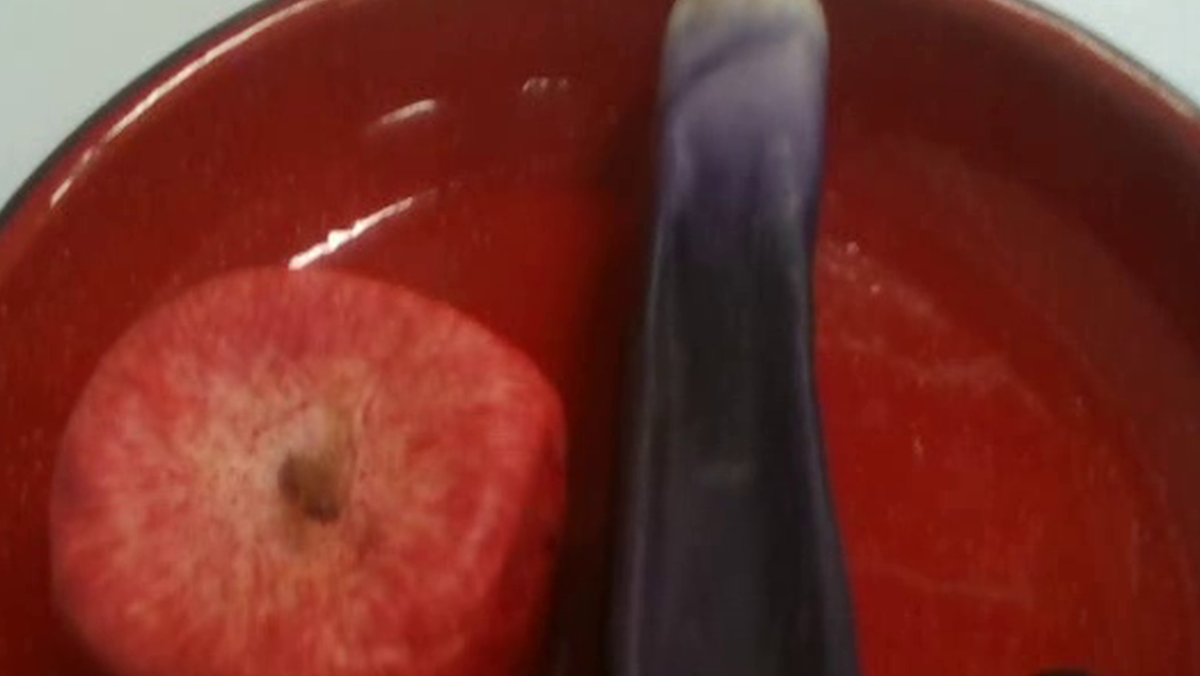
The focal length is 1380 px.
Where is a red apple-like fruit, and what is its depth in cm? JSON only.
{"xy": [308, 546], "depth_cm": 18.0}
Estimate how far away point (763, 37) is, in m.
0.233
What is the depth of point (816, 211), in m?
0.227
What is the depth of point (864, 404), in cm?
25.7
